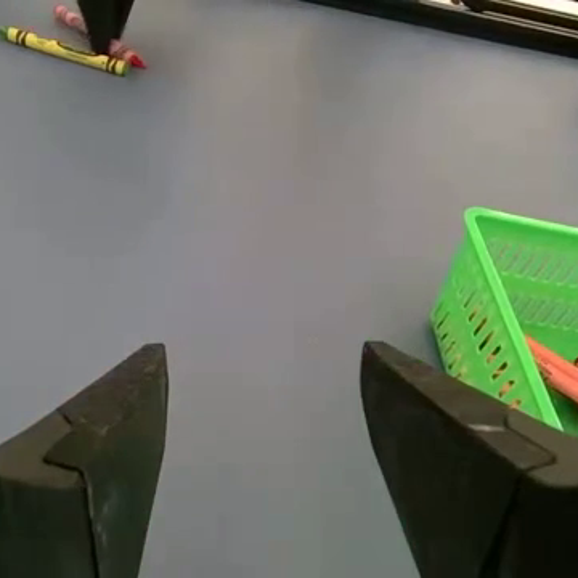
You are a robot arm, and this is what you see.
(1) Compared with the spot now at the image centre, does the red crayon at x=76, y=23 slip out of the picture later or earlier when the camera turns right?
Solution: Earlier.
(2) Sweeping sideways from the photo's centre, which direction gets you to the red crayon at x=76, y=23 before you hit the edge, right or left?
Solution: Left.
